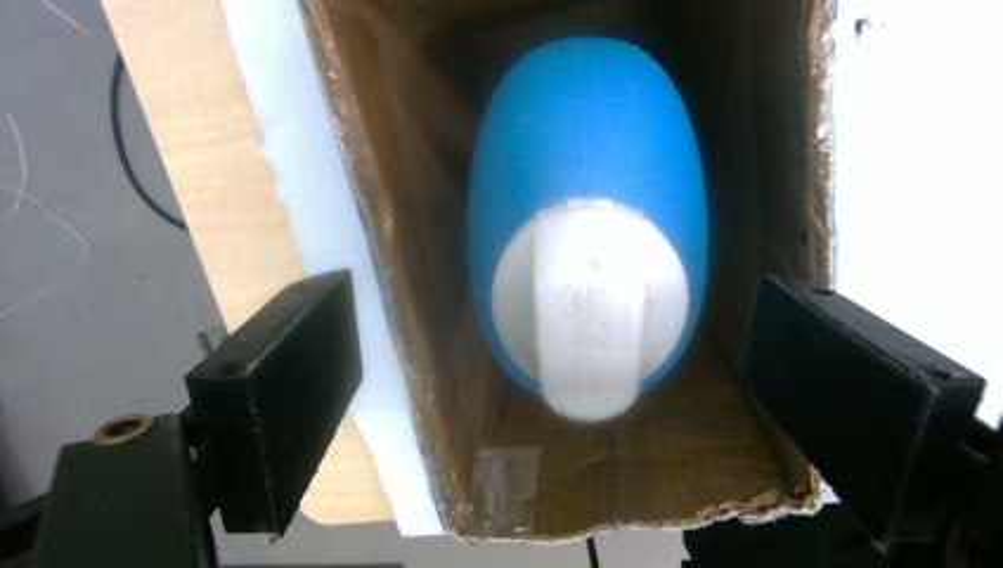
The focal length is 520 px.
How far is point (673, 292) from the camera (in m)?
0.08
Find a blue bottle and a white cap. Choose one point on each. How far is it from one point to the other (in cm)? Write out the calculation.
Blue bottle: pixel (587, 216), depth ~ 8.2 cm
White cap: pixel (590, 289), depth ~ 7.8 cm
Difference in the image plane ~ 1.2 cm
Depth difference = 8.2 - 7.8 = 0.4 cm
Straight-line distance = sqrt(difference in the image plane**2 + depth difference**2) = sqrt(1.2**2 + 0.4**2) = 1.3 cm
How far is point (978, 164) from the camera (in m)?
0.24
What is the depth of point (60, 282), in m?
1.16
